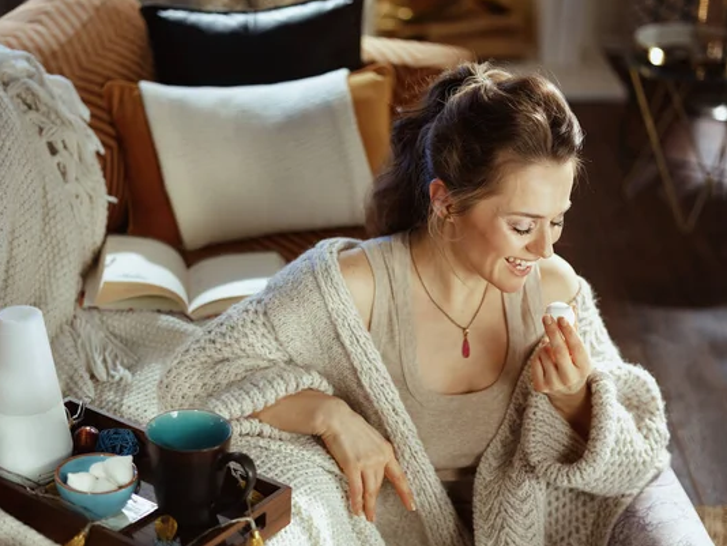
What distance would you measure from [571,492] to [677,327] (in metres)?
1.56

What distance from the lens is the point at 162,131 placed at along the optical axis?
7.65 feet

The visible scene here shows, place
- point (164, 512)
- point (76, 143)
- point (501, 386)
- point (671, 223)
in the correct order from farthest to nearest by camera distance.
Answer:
1. point (671, 223)
2. point (76, 143)
3. point (501, 386)
4. point (164, 512)

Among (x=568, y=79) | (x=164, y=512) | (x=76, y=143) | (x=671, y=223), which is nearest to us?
(x=164, y=512)

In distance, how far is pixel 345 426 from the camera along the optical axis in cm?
156

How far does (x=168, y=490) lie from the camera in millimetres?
1236

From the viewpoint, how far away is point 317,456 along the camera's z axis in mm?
1546

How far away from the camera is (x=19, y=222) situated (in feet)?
6.17

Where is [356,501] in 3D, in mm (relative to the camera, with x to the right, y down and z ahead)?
(-10, 318, 1535)

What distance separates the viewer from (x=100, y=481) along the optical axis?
1283 mm

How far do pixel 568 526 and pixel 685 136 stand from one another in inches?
118

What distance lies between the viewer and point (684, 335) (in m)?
3.07

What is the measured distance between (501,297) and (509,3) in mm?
3872

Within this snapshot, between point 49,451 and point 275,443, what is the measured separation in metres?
0.33

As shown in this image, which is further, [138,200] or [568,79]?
[568,79]

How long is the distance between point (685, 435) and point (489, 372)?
1.06m

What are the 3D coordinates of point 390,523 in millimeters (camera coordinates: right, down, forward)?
(41, 390, 1717)

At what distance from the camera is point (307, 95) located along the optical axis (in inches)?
95.7

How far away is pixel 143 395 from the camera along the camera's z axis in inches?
72.5

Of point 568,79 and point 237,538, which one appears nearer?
point 237,538

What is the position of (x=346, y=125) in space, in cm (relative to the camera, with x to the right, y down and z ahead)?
(-4, -32, 241)

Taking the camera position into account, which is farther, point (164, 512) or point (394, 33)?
point (394, 33)

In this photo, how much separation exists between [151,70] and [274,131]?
42cm
